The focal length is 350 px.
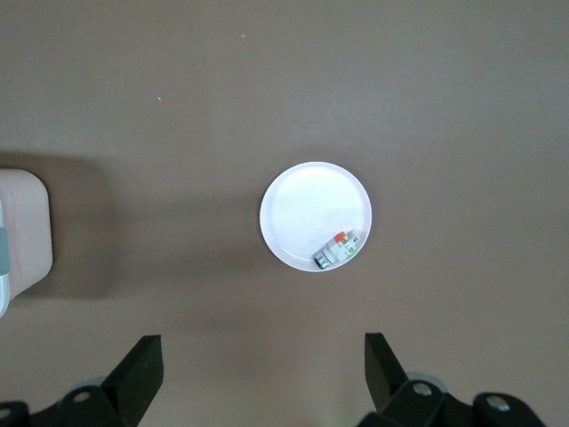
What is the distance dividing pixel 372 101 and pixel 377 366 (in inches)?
19.47

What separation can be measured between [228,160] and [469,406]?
0.513 metres

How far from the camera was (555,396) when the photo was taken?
632mm

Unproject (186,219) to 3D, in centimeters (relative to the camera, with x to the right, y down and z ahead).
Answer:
(-17.2, 0.8, 59.0)

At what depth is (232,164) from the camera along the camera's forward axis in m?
0.571

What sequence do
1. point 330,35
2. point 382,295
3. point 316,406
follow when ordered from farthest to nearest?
point 316,406 → point 382,295 → point 330,35

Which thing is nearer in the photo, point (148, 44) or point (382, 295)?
point (148, 44)

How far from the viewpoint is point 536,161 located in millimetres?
559

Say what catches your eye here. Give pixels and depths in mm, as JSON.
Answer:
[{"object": "white plate", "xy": [307, 213], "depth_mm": 579}]

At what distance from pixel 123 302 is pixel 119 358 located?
113 mm

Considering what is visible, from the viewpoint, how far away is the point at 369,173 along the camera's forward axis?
569 mm

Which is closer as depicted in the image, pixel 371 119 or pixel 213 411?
pixel 371 119

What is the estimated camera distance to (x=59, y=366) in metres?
0.644

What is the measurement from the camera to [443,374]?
630 millimetres

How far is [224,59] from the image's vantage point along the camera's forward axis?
1.779 feet

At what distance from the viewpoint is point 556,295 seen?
599 mm

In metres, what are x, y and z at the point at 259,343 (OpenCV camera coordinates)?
(-0.050, 0.235, 0.627)

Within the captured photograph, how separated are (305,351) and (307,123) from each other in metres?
0.405
